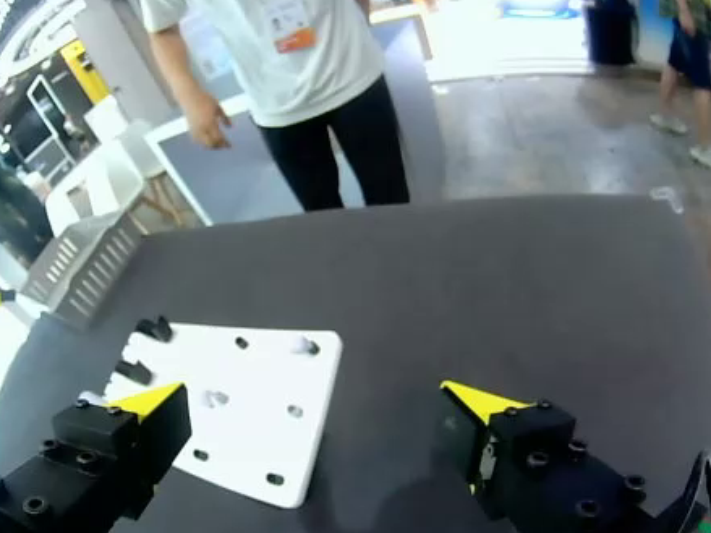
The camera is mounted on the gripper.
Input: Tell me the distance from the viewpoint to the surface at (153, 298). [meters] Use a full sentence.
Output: From the viewpoint of this photo, the surface at (153, 298) is 0.438 m away.
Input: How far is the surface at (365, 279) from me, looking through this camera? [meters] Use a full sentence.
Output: As far as I can tell, the surface at (365, 279) is 0.345 m from the camera.
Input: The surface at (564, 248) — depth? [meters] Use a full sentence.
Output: The camera is separated from the surface at (564, 248) by 0.288 m.
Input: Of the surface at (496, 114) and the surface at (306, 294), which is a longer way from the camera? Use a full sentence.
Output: As for the surface at (496, 114) and the surface at (306, 294), the farther away is the surface at (496, 114).
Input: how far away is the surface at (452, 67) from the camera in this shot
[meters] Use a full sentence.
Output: From the viewpoint of this photo, the surface at (452, 67) is 2.321 m away.
